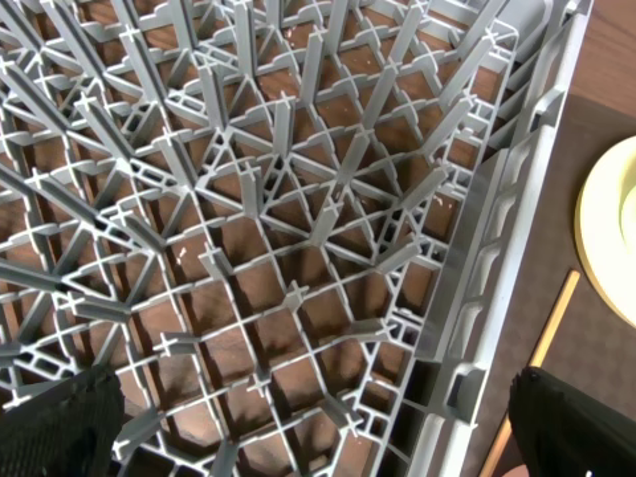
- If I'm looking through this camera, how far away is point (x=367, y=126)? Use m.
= 0.349
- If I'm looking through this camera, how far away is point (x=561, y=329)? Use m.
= 0.344
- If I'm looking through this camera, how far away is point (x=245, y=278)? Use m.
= 0.327
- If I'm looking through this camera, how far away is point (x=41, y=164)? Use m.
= 0.330
